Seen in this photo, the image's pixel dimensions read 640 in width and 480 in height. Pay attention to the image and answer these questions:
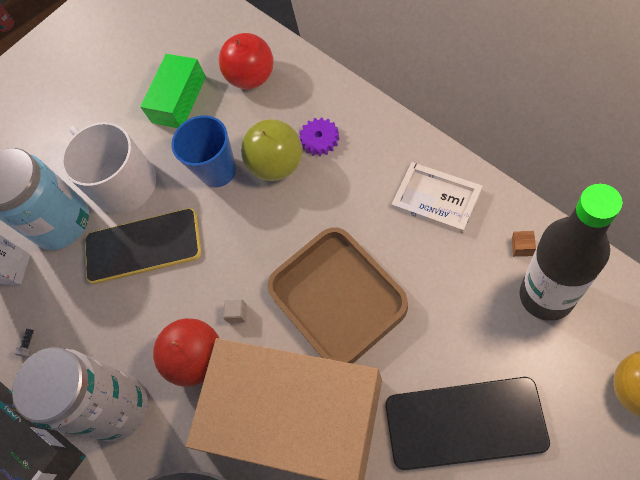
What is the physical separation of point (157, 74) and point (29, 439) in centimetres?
48.4

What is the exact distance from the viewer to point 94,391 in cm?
59.0

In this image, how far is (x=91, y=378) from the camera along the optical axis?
0.591 m

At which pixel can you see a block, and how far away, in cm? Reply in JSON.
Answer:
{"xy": [173, 90], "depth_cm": 83.5}

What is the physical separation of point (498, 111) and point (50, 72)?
757 mm

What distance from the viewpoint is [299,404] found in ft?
2.038

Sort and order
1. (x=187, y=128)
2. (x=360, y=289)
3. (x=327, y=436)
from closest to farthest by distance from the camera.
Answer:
1. (x=327, y=436)
2. (x=360, y=289)
3. (x=187, y=128)

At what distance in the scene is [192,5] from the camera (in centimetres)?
94.4

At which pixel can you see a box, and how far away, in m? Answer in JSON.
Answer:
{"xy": [287, 411], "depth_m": 0.620}

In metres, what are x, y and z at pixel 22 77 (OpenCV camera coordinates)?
(-0.448, -0.245, 0.939)

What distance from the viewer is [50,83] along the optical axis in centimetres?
92.6

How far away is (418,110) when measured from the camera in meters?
1.359

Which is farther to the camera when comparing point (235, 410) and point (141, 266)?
point (141, 266)

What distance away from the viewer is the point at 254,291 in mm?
745

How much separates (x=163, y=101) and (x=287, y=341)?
0.365m

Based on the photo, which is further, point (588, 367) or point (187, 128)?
point (187, 128)

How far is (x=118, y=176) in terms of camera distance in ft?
2.462

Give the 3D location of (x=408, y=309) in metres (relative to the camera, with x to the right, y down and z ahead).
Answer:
(0.100, 0.079, 0.708)

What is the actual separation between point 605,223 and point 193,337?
41.6 cm
